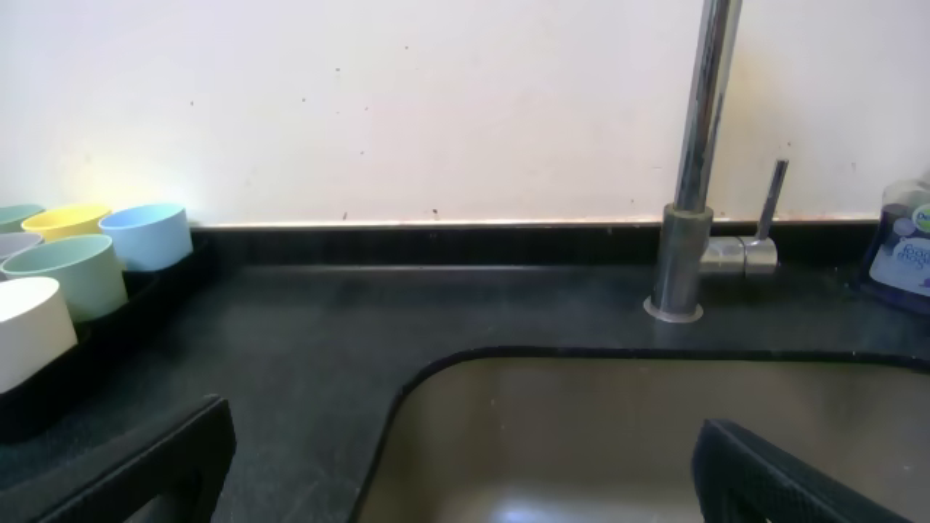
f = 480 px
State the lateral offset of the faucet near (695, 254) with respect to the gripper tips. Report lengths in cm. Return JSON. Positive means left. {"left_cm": -18.1}
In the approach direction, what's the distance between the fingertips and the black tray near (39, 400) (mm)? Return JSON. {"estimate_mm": 167}
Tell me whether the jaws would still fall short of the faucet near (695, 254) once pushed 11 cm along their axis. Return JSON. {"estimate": true}
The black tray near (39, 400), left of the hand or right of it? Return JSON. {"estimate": "left"}
